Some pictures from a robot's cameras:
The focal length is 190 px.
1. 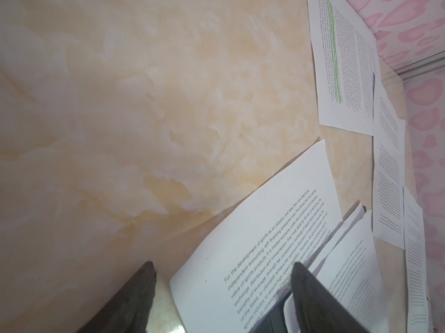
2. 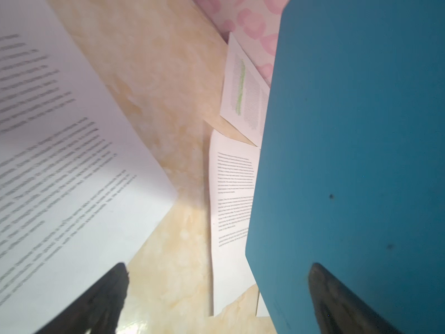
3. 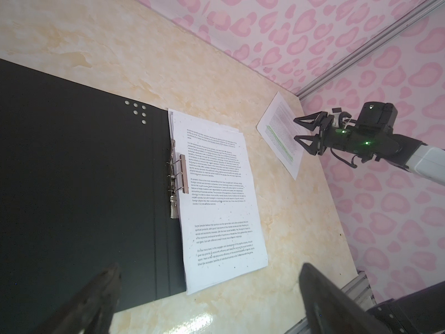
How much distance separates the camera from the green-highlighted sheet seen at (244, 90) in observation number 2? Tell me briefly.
Looks like 46.7 cm.
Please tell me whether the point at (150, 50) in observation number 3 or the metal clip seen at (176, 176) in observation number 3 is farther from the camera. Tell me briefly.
The point at (150, 50) in observation number 3, I'd say.
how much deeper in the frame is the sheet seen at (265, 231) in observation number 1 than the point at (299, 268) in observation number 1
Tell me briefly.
About 6.6 cm further away.
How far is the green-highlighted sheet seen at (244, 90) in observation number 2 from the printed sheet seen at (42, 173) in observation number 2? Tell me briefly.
I get 41.7 cm.
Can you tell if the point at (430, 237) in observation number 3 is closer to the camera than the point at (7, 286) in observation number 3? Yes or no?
No.
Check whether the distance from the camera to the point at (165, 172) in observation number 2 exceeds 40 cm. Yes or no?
No.
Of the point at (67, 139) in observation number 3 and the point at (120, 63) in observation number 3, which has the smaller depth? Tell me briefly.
That would be the point at (67, 139) in observation number 3.
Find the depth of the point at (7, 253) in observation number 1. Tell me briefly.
The depth is 6.9 cm.
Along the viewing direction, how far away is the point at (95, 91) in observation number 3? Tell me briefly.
Roughly 29.1 cm.
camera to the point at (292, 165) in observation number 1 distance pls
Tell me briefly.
18.1 cm or so.
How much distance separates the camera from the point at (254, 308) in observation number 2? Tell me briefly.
The point at (254, 308) in observation number 2 sits about 41.3 cm away.
